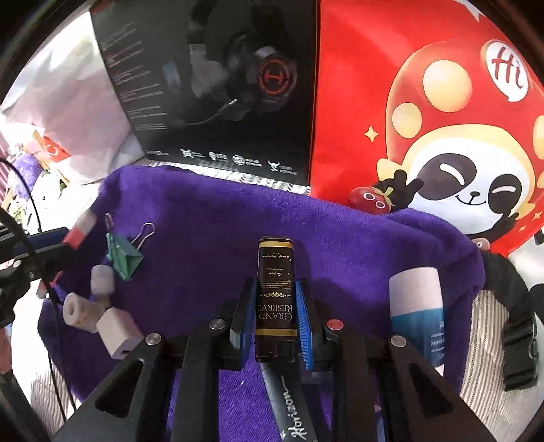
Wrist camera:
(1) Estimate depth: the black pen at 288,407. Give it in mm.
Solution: 85 mm
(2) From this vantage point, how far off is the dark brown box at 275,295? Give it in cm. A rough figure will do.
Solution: 11 cm
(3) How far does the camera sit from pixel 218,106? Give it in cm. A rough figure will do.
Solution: 14 cm
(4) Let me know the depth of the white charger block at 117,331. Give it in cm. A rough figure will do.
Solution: 9 cm
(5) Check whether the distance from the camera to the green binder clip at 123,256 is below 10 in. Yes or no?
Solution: yes
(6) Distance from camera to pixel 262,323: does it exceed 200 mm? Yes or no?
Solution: no
